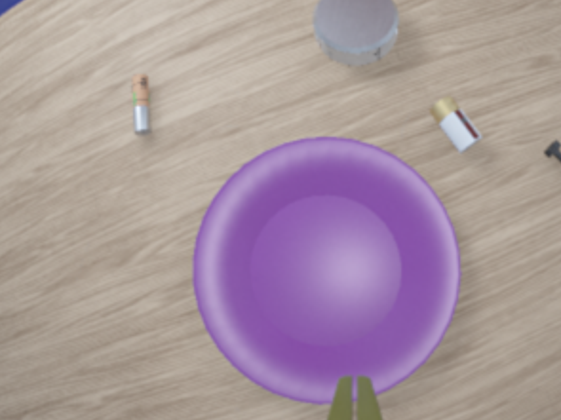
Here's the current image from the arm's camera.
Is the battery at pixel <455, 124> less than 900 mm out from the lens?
yep
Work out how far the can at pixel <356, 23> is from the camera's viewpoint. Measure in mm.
387
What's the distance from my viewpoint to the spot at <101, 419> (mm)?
419
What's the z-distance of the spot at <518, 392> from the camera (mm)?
345
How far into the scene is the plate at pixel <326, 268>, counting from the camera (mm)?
392
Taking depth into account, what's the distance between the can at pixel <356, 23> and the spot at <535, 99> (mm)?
198
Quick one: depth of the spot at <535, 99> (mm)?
378
